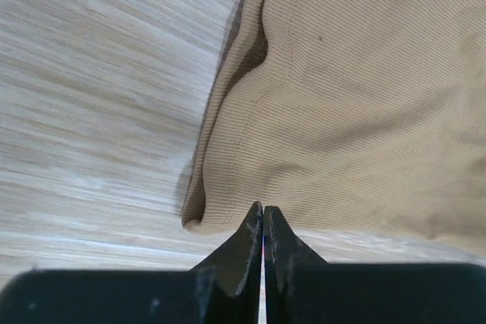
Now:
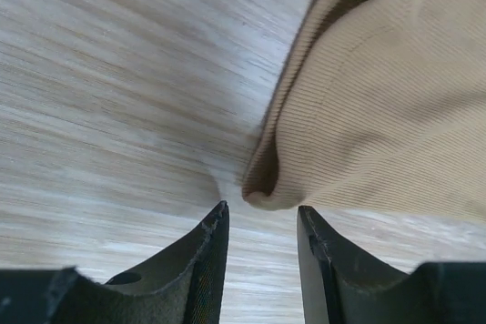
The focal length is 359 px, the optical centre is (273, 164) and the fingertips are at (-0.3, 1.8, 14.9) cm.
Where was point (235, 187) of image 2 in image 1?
[176, 218]
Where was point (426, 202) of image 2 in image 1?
[353, 218]
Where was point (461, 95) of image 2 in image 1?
[362, 127]
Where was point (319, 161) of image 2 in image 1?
[242, 191]
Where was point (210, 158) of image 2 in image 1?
[151, 195]
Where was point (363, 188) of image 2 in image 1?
[290, 211]
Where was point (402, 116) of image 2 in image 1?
[310, 149]
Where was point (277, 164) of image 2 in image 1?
[204, 196]
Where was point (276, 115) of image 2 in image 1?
[201, 156]
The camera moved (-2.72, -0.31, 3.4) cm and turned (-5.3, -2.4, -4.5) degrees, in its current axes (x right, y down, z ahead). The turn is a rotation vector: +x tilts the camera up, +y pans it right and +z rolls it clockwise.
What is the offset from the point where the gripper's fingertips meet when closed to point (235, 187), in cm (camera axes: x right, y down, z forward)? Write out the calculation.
Same point in image 1: (176, 218)
Lens distortion: small
With the camera's turn undone = (176, 218) rotated by (5.3, 2.4, 4.5) degrees = (190, 177)
Shift in x = 190 − 235 = -45 px
Pixels from centre = 190 − 273 = -83 px
Depth = (focal length × move right − pixels from centre × move ahead) / shift = (359 × (-2.72) − (-83) × 3.4) / (-45) = (-976.48 − (-282.2)) / (-45) = -694.28 / (-45) = 15.4 cm
Right of the camera = (x − centre x) × depth / focal length = (235 − 273) × 15.4 / 359 = -1.6 cm
Down from the camera = (y − centre y) × depth / focal length = (187 − 164) × 15.4 / 359 = 1.0 cm
Offset = (right, down, depth) − fingertips = (-1.6, 1.0, 15.4) − (-0.3, 1.8, 14.9) = (-1.3, -0.8, 0.5) cm
Would closing now pinch that exact spot? maybe
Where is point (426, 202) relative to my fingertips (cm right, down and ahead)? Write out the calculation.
Same point in image 1: (353, 218)
Lens distortion: small
With the camera's turn undone = (353, 218) rotated by (5.3, 2.4, 4.5) degrees = (365, 191)
Shift in x = 365 − 426 = -61 px
Pixels from centre = 365 − 273 = 92 px
Depth = (focal length × move right − pixels from centre × move ahead) / shift = (359 × (-2.72) − 92 × 3.4) / (-61) = (-976.48 − 312.8) / (-61) = -1289.28 / (-61) = 21.1 cm
Right of the camera = (x − centre x) × depth / focal length = (426 − 273) × 21.1 / 359 = 9.0 cm
Down from the camera = (y − centre y) × depth / focal length = (202 − 164) × 21.1 / 359 = 2.2 cm
Offset = (right, down, depth) − fingertips = (9.0, 2.2, 21.1) − (-0.3, 1.8, 14.9) = (9.3, 0.4, 6.2) cm
Would closing now pinch that exact spot? no
